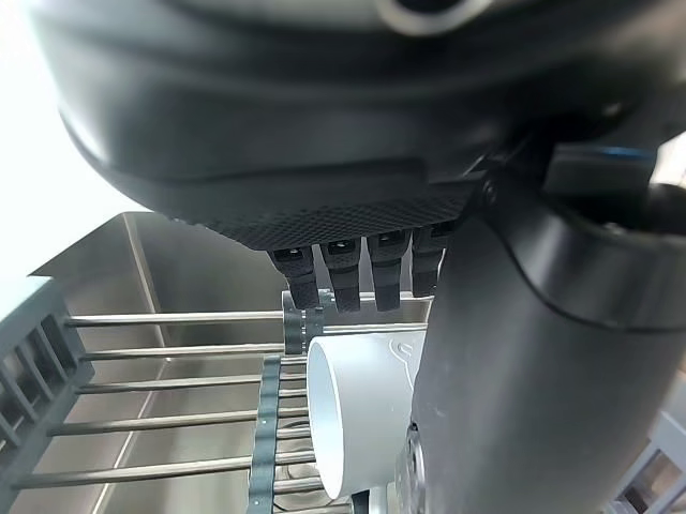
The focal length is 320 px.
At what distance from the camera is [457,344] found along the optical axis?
0.193ft

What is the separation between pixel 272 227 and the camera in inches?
2.83

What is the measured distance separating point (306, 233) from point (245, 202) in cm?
2.1

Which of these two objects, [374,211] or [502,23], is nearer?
[502,23]

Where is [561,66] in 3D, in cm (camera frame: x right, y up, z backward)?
(2.9, 2.9, -4.6)

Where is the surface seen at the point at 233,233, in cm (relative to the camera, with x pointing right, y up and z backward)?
(-2.8, 0.8, -7.2)

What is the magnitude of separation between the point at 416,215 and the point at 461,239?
1.7cm

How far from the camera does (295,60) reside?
0.043 m

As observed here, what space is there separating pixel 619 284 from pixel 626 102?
0.101 feet

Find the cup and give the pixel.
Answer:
(359,418)

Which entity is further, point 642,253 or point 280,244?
point 280,244

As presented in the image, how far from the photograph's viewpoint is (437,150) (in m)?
0.055

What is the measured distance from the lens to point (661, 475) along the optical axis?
0.137 meters

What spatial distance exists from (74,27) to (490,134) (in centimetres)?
5.8

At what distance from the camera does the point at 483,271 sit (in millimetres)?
52

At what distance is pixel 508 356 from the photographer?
0.050 metres

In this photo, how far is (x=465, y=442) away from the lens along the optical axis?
6.1 cm
